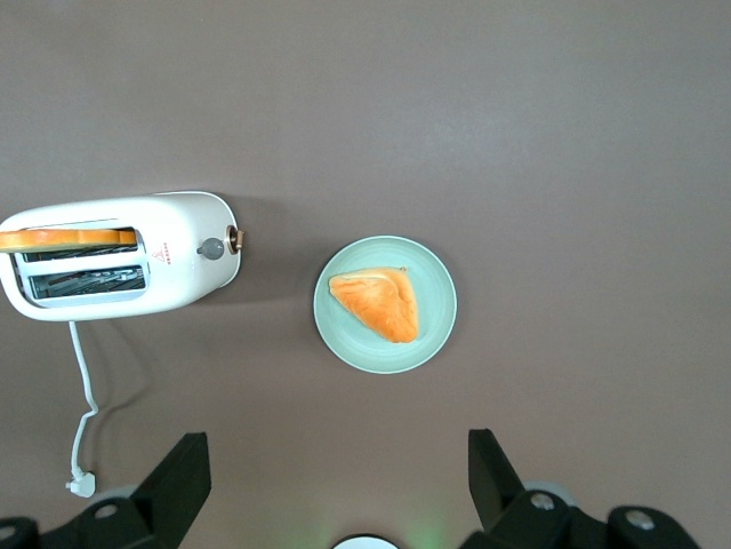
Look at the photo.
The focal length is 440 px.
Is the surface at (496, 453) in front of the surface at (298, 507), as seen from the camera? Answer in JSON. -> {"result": true}
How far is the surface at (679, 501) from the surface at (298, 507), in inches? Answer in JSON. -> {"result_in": 23.9}
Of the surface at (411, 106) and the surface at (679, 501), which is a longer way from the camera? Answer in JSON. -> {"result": "surface at (679, 501)"}
